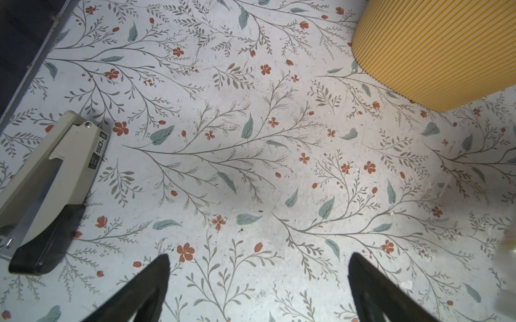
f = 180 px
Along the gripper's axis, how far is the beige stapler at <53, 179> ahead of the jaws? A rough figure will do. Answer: approximately 4in
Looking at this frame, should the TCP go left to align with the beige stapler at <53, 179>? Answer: yep
